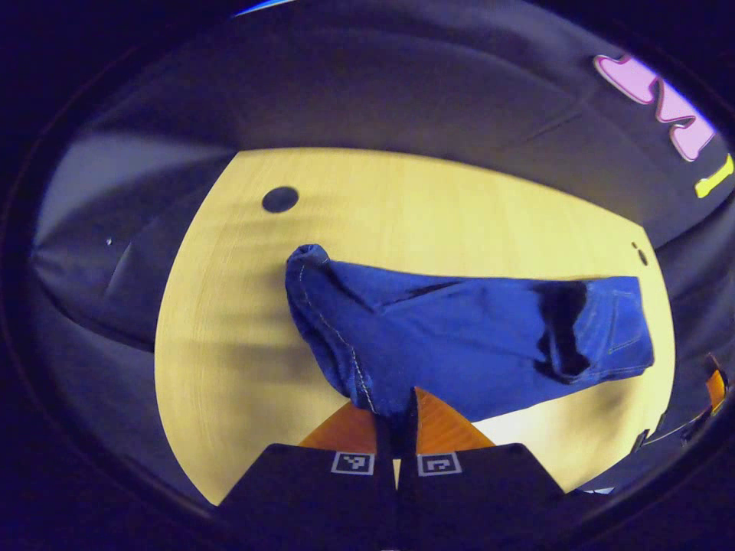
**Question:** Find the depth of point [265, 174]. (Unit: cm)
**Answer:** It's roughly 32.7 cm from the lens.

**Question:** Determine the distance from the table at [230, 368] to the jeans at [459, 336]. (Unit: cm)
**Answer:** roughly 25.5 cm

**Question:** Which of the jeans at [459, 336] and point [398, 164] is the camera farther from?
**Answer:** Point [398, 164] is further.

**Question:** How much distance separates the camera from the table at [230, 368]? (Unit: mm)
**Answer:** Close to 226 mm.

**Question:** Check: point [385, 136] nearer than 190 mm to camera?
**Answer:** no

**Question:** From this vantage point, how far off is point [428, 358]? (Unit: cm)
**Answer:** Point [428, 358] sits about 22.2 cm away.

